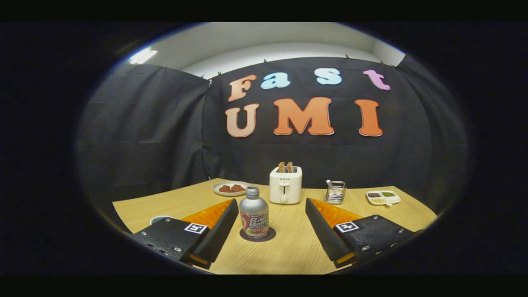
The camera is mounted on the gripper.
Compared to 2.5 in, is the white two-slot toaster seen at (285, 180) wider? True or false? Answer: true
